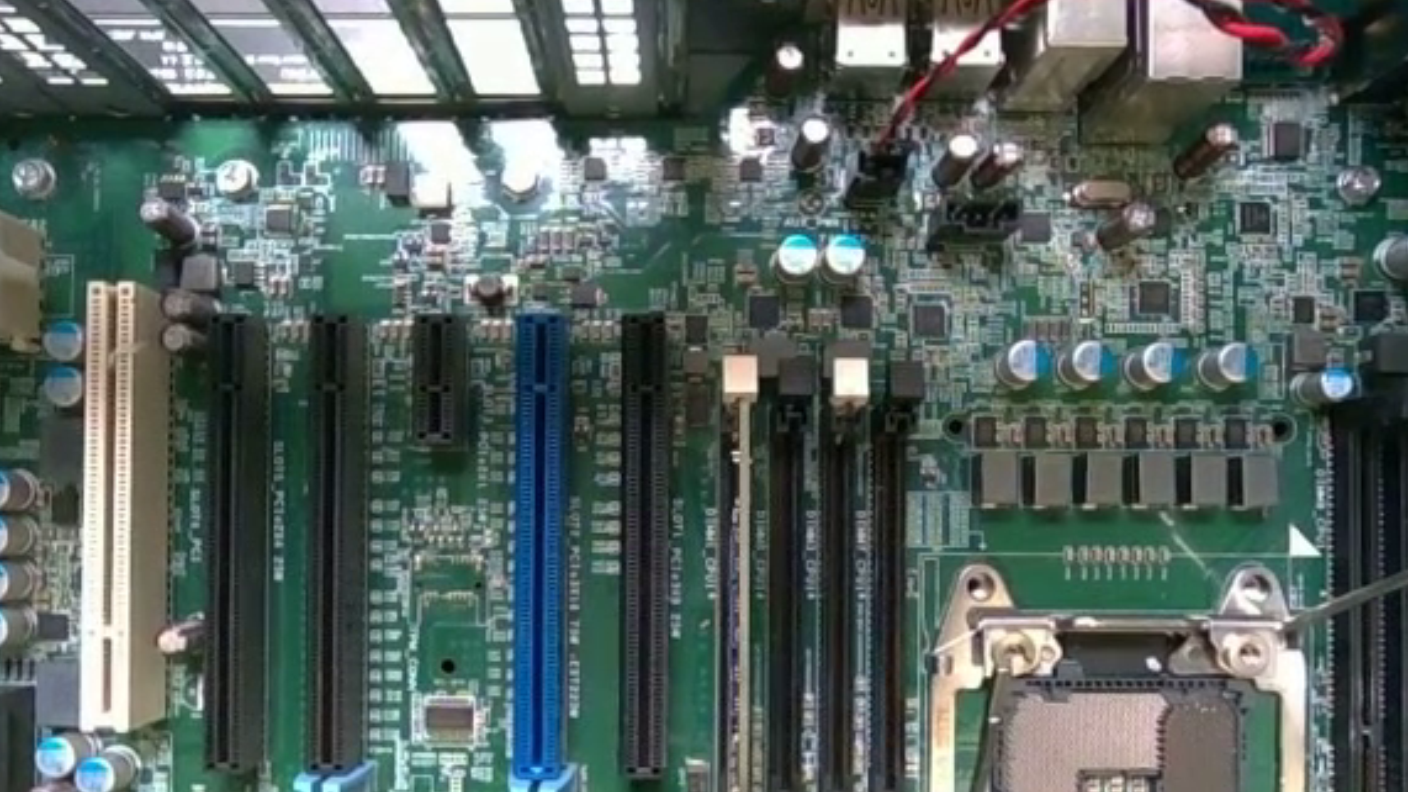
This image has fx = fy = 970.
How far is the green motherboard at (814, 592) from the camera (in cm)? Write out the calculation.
Actual span ≈ 26.1 cm
Endpoints: (43, 614), (1328, 579)
Span in pixels = √((1328 - 43)² + (614 - 579)²) = 1285 px
Depth = focal length × actual span / span in pixels = 970 × 26.1 / 1285 = 19.7 cm
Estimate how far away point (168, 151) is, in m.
0.199
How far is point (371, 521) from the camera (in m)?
0.198
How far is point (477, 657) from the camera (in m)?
0.197
